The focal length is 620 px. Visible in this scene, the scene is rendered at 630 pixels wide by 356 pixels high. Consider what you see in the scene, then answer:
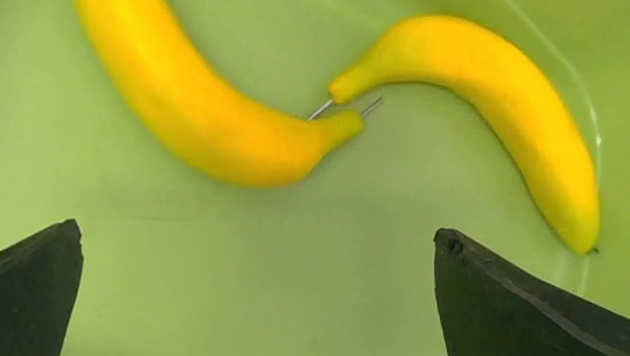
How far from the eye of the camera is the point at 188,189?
263mm

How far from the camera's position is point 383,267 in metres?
0.299

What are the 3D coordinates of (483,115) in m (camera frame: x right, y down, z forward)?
(0.083, -0.031, 0.313)

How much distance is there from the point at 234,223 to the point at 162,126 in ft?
0.193

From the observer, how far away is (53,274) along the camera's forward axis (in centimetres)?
13.0

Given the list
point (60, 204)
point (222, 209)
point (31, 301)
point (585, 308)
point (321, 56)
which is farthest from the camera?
point (321, 56)

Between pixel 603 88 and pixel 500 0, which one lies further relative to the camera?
pixel 603 88

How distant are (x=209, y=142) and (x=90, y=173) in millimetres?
53

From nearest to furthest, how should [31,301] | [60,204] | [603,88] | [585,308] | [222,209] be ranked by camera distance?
[585,308]
[31,301]
[60,204]
[222,209]
[603,88]

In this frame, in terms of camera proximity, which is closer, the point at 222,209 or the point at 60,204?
the point at 60,204

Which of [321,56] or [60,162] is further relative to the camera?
[321,56]

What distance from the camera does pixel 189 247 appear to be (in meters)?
0.262

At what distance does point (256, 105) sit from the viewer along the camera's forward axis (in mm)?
247

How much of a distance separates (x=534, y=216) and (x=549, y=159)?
4.2 centimetres

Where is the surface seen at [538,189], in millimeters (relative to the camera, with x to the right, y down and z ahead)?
(112, 6, 317)

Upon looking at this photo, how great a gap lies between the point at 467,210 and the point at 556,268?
62mm

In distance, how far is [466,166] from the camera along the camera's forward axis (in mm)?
320

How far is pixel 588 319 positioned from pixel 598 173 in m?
0.264

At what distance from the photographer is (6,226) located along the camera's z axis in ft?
0.765

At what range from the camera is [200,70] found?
0.235 metres

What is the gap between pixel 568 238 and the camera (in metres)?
0.327

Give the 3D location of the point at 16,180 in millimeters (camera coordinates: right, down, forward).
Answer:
(-118, 1, 235)

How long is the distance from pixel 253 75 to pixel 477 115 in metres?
0.122
